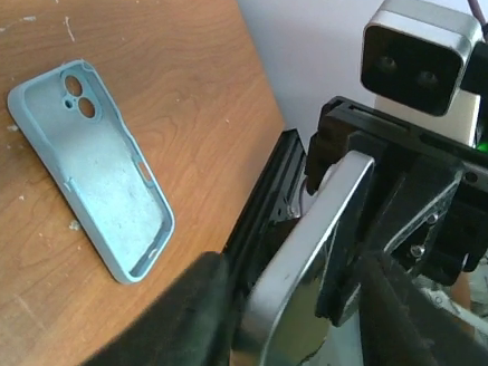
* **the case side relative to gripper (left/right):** left
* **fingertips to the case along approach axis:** 191 millimeters
